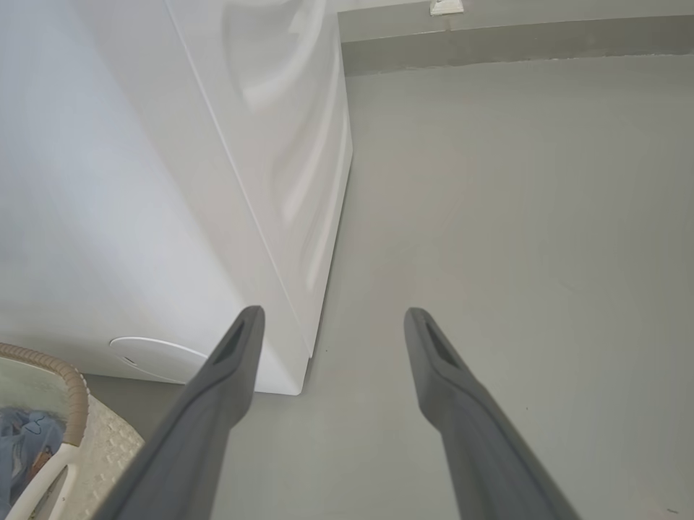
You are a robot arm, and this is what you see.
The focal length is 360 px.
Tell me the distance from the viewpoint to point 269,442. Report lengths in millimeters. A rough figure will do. 334 millimetres
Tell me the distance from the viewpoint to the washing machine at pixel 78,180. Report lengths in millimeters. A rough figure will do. 151 millimetres
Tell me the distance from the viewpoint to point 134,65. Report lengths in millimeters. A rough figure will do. 128 millimetres
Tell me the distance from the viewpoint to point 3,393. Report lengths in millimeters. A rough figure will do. 329 millimetres
